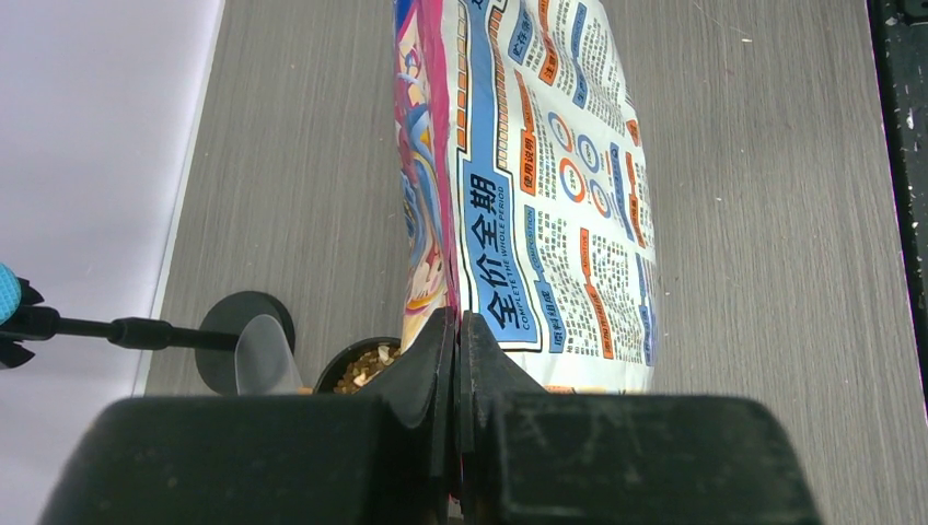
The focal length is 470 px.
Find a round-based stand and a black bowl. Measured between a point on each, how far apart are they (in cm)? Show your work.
Round-based stand: at (246, 305), depth ≈ 48.5 cm
Black bowl: at (352, 352), depth ≈ 40.9 cm
Difference across the image ≈ 13.2 cm
Depth difference = 48.5 - 40.9 = 7.6 cm
Straight-line distance = √(difference across the image² + depth difference²) = √(13.2² + 7.6²) = 15.2 cm
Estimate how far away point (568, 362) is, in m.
0.195
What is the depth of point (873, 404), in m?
0.351
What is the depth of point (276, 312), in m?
0.476
